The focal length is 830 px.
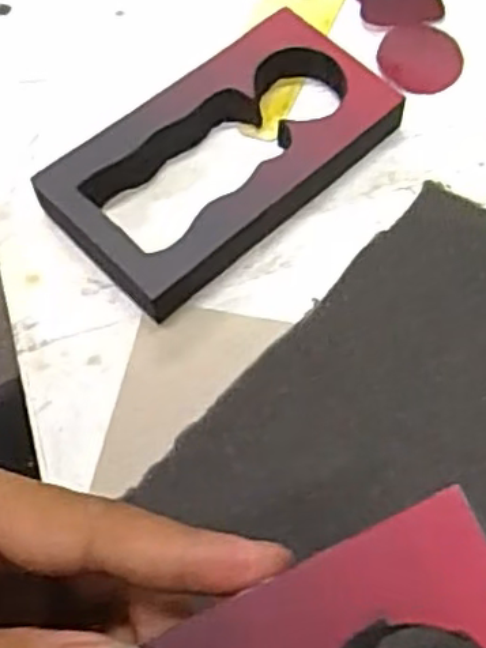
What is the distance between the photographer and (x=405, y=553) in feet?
0.60

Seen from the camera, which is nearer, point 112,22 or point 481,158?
point 481,158

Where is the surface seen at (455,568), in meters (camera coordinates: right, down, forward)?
(0.044, 0.050, 0.178)

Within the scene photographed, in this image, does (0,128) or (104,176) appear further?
(0,128)

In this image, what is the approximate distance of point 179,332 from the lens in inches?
13.60

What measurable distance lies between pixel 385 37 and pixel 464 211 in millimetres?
108

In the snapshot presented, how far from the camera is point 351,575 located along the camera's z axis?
0.18 m

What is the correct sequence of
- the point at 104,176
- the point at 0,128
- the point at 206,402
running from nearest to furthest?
the point at 206,402 < the point at 104,176 < the point at 0,128

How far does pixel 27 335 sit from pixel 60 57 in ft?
0.51

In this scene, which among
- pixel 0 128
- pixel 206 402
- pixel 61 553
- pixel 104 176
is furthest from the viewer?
pixel 0 128

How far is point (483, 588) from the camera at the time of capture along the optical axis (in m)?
0.17

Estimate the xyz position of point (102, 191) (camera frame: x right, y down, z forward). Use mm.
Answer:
(-62, -59, 369)

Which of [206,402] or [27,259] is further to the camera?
[27,259]

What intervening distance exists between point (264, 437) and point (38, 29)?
0.26 m

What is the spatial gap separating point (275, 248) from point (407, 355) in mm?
77

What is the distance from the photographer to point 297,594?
0.19m

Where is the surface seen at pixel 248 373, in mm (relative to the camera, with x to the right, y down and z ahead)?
(2, 18, 324)

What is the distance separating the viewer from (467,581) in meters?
0.18

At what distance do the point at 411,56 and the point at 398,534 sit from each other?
11.04 inches

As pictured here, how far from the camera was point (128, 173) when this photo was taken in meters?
0.37

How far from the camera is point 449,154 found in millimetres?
373

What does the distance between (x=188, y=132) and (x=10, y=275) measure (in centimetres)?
10.0

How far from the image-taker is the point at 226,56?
0.38 metres
